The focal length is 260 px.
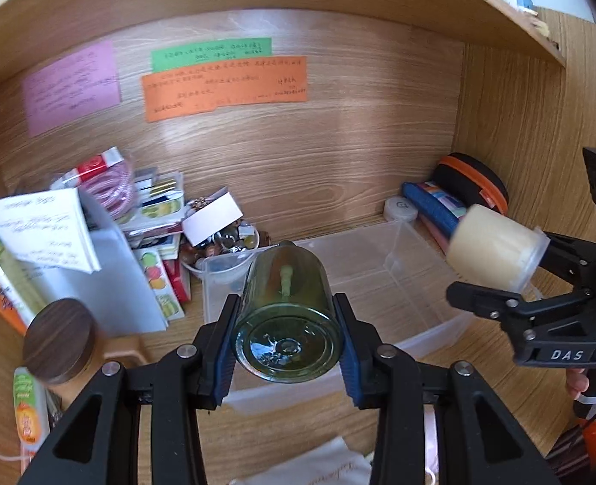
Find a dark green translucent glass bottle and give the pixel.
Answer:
(285, 315)

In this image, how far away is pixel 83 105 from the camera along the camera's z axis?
0.206m

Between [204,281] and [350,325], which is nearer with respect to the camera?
[350,325]

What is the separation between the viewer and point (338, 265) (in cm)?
34.3

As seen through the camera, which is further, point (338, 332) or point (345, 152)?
point (345, 152)

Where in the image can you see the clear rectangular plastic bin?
(395, 266)

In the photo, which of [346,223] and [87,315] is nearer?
[87,315]

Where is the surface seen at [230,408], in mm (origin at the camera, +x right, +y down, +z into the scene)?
(-64, 164, 215)

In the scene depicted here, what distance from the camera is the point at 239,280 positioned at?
318 mm

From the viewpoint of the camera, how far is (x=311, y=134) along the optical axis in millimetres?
350

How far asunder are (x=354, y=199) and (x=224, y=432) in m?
0.393

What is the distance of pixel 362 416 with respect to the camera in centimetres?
21.0

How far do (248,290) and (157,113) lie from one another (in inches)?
10.94

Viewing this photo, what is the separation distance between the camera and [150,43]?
20.1 centimetres

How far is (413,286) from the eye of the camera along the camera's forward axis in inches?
12.71

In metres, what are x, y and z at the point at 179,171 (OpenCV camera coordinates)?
(-0.156, -0.094, 0.314)

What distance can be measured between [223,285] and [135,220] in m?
0.133

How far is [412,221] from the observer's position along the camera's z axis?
0.440 metres

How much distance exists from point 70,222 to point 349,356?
0.194 metres
